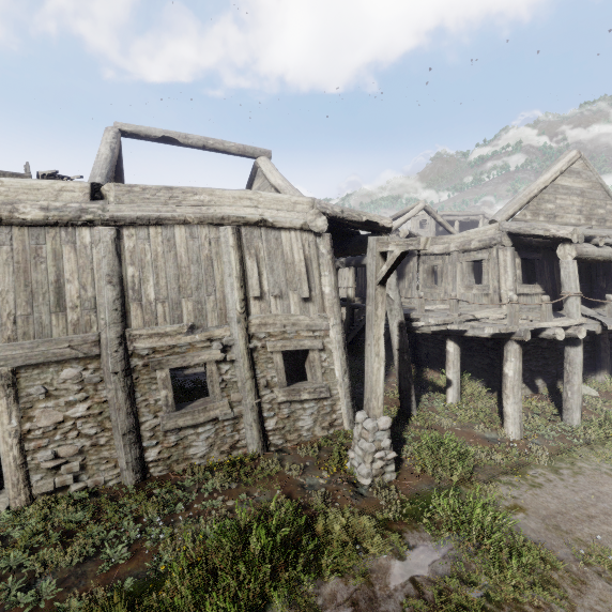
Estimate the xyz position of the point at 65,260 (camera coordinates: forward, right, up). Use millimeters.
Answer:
(6496, -4455, 860)

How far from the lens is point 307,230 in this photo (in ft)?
27.6

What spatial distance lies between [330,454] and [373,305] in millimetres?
3688

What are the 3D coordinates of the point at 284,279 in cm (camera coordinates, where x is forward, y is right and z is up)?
(822, -52, 64)

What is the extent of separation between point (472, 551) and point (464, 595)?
79 cm

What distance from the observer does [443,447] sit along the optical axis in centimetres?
744

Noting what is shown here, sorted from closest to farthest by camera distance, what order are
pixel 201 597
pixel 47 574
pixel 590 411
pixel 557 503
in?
1. pixel 201 597
2. pixel 47 574
3. pixel 557 503
4. pixel 590 411

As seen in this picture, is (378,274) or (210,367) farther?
(210,367)

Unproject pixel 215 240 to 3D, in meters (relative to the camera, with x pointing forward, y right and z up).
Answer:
(7.57, -1.98, 1.47)

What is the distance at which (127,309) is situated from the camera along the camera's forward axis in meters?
6.88

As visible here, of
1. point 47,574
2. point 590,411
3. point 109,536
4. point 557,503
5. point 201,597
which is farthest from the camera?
point 590,411

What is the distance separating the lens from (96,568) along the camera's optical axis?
5035mm

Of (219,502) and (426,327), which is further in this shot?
(426,327)

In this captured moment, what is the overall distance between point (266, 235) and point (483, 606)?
7.20 meters

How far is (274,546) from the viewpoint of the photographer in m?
4.87

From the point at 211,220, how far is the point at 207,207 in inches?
12.6

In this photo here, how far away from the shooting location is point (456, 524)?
554 centimetres

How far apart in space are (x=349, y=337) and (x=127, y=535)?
12.9 meters

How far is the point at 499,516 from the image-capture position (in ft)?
17.9

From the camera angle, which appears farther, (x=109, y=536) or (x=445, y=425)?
(x=445, y=425)

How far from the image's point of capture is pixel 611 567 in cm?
472

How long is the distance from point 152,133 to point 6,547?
1087 cm

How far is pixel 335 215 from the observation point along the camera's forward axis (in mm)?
8613
